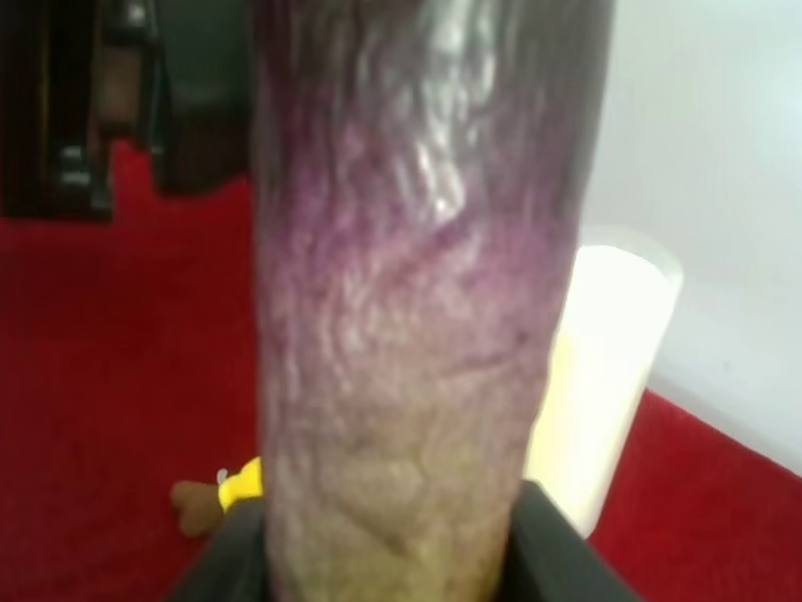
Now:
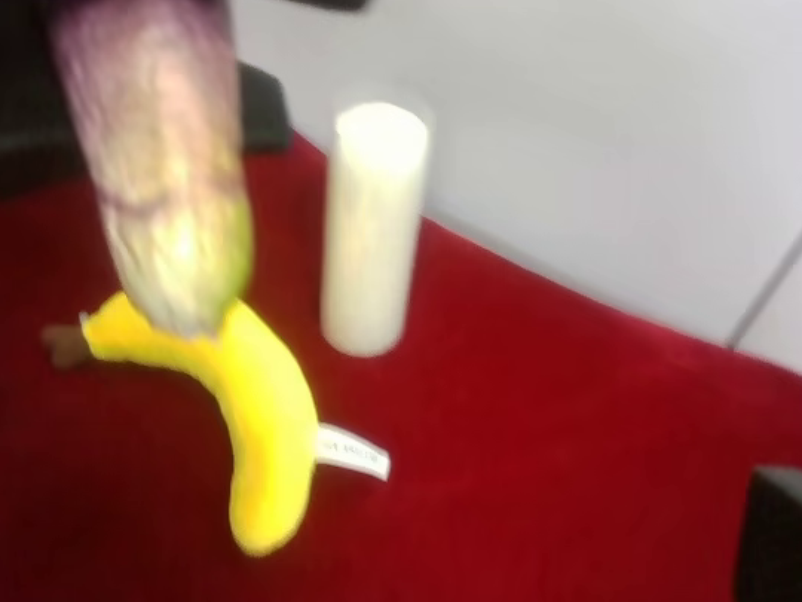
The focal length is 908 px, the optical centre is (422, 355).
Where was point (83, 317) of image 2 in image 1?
[222, 476]
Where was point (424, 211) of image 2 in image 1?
hidden
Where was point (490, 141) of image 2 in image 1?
[717, 291]
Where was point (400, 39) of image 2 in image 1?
[616, 168]
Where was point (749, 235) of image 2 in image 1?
out of view
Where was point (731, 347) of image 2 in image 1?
out of view
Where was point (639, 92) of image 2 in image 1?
out of view
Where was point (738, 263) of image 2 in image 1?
out of view
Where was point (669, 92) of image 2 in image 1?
out of view
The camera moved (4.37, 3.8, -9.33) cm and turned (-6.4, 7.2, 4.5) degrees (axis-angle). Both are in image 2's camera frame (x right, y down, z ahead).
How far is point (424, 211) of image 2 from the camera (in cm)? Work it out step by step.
In image 1: hidden, so can't triangulate
Depth by eye: about 61.9 cm
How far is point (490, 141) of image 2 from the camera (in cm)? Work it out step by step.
In image 1: (717, 291)
Lens distortion: small
Without the rotation = (717, 291) rotated by (6.4, -7.2, -4.5) degrees = (589, 173)
Parallax in x = 589 - 490 = 99 px
Pixels from centre = 589 - 422 = 167 px
Depth = (focal length * move right - pixels from centre * move ahead) / parallax = (908 * 4.37 - 167 * (-9.33)) / 99 = (3967.96 - (-1558.11)) / 99 = 5526.07 / 99 = 55.8 cm
